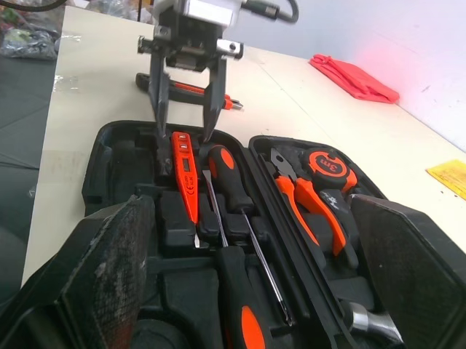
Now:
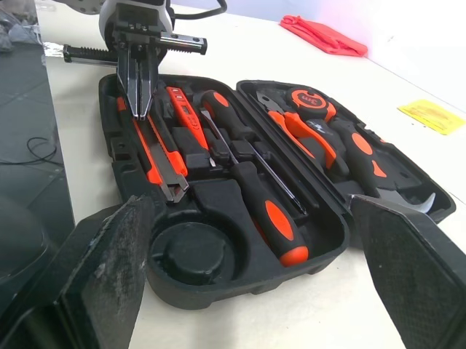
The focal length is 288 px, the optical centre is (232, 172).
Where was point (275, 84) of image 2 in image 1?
[293, 142]
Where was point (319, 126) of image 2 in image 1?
[333, 200]
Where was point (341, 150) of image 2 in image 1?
[353, 234]
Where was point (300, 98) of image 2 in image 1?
[318, 162]
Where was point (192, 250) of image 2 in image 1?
out of view
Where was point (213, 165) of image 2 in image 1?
[197, 244]
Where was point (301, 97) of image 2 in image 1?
[320, 161]
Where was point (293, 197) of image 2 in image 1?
[281, 299]
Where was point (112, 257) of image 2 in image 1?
on the gripper
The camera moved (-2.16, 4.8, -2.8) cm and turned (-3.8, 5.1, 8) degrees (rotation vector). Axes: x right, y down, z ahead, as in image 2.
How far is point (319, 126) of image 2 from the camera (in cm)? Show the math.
Same point in image 1: (333, 200)
Lens distortion: small
Without the rotation = (333, 200) rotated by (3.8, -5.1, -8) degrees = (306, 168)
Disparity in y = 168 − 126 = 42 px
Pixels from centre = 168 − 172 = -4 px
Depth = (focal length × move down − pixels from centre × move ahead) ÷ disparity = (288 × 4.8 − (-4) × (-2.8)) ÷ 42 = (1382.4 − 11.2) ÷ 42 = 1371.2 ÷ 42 = 32.6 cm
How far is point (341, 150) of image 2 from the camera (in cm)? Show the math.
Same point in image 1: (353, 234)
Lens distortion: small
Without the rotation = (353, 234) rotated by (3.8, -5.1, -8) degrees = (329, 198)
Disparity in y = 198 − 150 = 48 px
Pixels from centre = 198 − 172 = 26 px
Depth = (focal length × move down − pixels from centre × move ahead) ÷ disparity = (288 × 4.8 − 26 × (-2.8)) ÷ 48 = (1382.4 − (-72.8)) ÷ 48 = 1455.2 ÷ 48 = 30.3 cm
